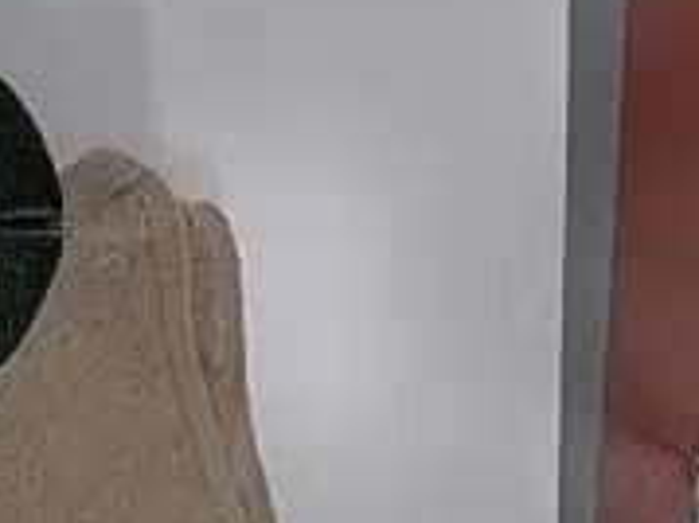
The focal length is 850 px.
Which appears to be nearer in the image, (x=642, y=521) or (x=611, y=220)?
(x=611, y=220)

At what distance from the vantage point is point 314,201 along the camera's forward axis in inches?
13.59

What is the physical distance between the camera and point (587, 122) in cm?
205.9

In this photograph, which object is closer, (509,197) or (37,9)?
(37,9)

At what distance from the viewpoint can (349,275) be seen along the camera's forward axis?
1.225 feet

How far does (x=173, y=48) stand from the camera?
10.90 inches

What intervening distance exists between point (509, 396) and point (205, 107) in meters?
0.291

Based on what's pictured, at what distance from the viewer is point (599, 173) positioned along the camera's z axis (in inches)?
85.74

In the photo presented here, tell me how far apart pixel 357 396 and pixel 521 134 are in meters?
0.157

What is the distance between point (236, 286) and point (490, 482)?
282 millimetres

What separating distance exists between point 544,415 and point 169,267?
1.108 feet

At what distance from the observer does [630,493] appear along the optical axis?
3.043 m

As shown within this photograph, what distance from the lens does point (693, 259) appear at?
2816 mm

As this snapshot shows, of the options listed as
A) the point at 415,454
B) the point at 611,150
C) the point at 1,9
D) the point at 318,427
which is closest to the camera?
the point at 1,9

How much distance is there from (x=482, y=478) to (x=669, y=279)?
239.9 centimetres

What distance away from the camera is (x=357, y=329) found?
1.276 feet

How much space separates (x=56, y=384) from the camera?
27.0 centimetres

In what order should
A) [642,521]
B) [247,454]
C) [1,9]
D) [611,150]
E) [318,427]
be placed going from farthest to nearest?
[642,521], [611,150], [318,427], [247,454], [1,9]

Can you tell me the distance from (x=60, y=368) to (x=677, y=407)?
10.442 feet

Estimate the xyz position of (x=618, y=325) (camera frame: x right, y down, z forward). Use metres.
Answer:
(0.806, 0.191, 2.548)

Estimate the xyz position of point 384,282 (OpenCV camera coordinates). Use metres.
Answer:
(0.016, 0.010, 0.393)

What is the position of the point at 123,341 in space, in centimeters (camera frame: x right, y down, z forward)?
(-7.5, 2.6, 28.0)

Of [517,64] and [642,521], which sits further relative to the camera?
[642,521]
